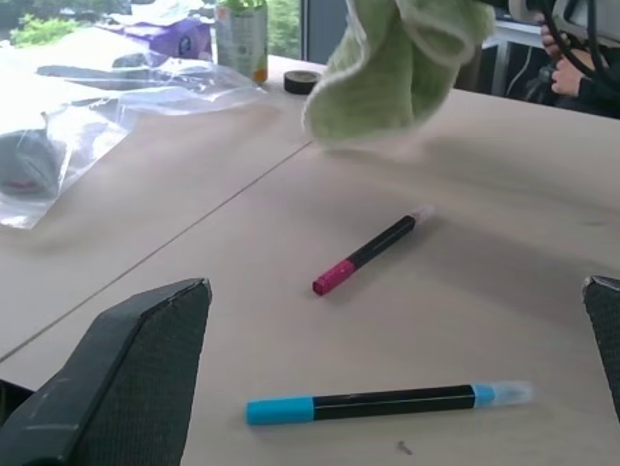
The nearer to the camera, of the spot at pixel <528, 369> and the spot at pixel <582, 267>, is the spot at pixel <528, 369>.
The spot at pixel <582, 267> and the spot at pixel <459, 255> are 9 cm apart.
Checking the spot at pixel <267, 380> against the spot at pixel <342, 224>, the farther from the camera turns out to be the spot at pixel <342, 224>.
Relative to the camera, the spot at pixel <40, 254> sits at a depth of 37 cm.
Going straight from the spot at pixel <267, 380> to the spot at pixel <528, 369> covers 14 cm.
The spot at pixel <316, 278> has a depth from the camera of 35 cm.
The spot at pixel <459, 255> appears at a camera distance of 37 cm.
